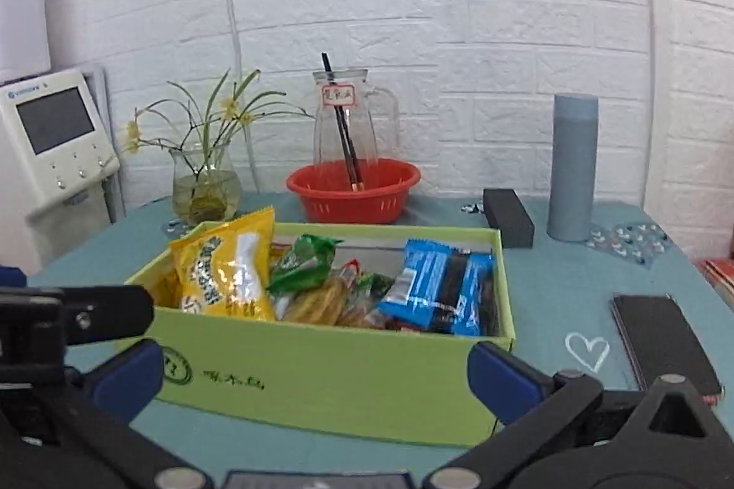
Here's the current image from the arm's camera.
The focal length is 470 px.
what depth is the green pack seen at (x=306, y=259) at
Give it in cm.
Around 34.3 cm.
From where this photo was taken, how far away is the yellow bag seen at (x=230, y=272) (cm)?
Its depth is about 33.2 cm.
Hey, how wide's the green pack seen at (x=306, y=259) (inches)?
Approximately 1.6 in.
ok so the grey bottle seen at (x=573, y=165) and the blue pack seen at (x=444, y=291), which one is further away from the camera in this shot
The grey bottle is the farther one.
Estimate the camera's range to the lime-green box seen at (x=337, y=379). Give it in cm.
29.0 cm, roughly.
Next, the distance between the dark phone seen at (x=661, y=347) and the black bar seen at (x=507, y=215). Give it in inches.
About 11.4 in, straight-line.
